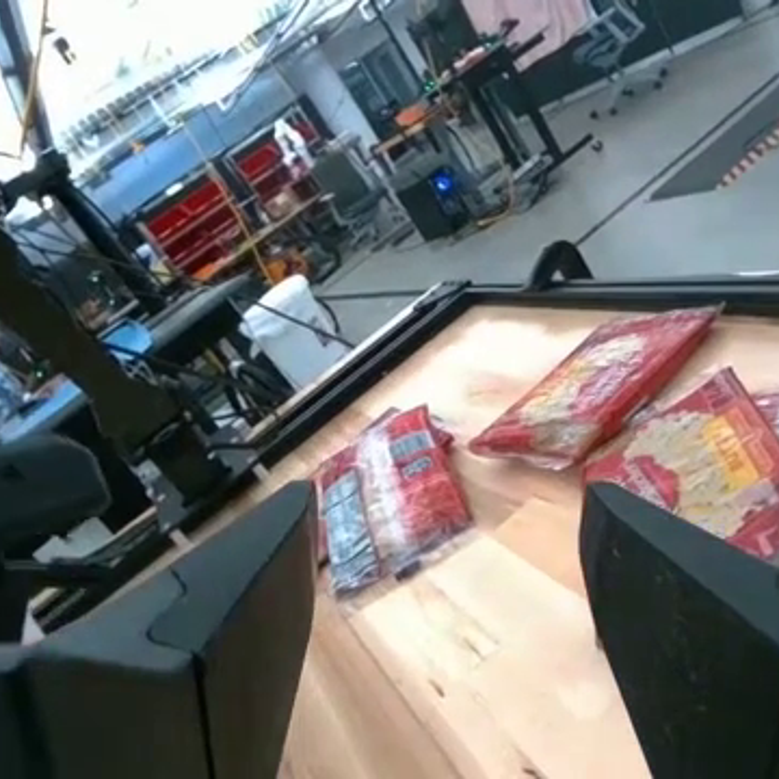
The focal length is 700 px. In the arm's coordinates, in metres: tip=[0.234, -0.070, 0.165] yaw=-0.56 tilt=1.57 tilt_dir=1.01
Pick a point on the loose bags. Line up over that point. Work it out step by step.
Loose bags: at (725, 444)
Where the gripper would land: below the picture
Offset right in the picture: about 0.082 m
Offset up in the picture: about 0.207 m
Picture right, in the arm's axes = (cos(yaw), sin(yaw)) = (cos(-0.56), sin(-0.56)) = (0.847, -0.531)
Picture up, in the arm's axes = (-sin(yaw), cos(yaw)) = (0.531, 0.847)
Move = offset right * picture right + offset up * picture up = 0.082 * (0.847, -0.531) + 0.207 * (0.531, 0.847) = (0.179, 0.132) m
New position = tip + move = (0.234, -0.070) + (0.179, 0.132) = (0.413, 0.062) m
Distance to move = sqrt(0.179^2 + 0.132^2) = 0.222 m
Lined up already (within 0.02 m)? 0.222 >= 0.02, so no
